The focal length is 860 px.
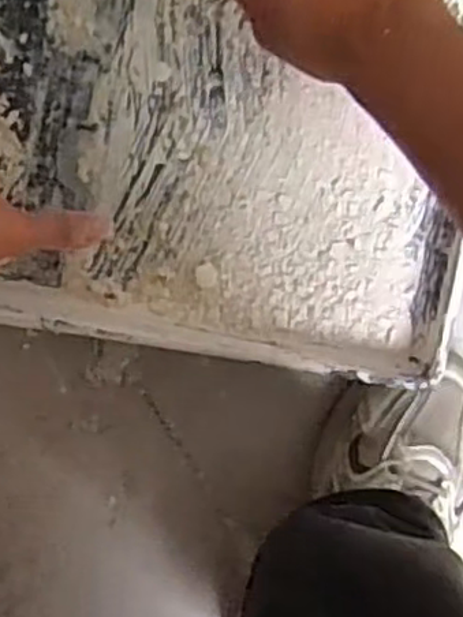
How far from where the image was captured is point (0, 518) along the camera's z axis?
0.605 metres

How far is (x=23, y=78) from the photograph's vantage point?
54.9 cm

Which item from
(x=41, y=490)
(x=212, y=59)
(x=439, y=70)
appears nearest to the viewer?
(x=439, y=70)

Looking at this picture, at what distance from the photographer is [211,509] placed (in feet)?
2.059

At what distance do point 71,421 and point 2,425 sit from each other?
1.89 inches

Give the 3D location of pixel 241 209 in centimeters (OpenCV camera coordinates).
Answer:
(0.6, -6.4, 55.3)

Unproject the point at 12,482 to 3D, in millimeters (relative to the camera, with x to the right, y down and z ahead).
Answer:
(-154, 122, 602)

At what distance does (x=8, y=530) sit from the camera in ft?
1.994

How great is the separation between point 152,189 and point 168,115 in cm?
4.8

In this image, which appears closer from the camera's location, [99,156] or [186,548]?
[99,156]

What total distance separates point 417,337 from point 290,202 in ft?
0.401

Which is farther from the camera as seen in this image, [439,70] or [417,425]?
[417,425]

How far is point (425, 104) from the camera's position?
372 millimetres

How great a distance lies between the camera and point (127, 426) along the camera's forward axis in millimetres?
607

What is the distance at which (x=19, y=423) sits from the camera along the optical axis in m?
0.594

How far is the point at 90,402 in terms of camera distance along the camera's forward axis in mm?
599

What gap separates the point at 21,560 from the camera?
61.4 cm

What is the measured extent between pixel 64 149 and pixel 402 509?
0.313 m

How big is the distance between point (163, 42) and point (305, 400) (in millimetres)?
267

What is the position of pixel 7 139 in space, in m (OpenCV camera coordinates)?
(-0.147, -0.111, 0.553)

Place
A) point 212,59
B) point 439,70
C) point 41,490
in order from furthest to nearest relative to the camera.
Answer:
point 41,490
point 212,59
point 439,70

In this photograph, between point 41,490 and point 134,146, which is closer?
point 134,146

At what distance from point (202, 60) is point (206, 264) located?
5.08 inches
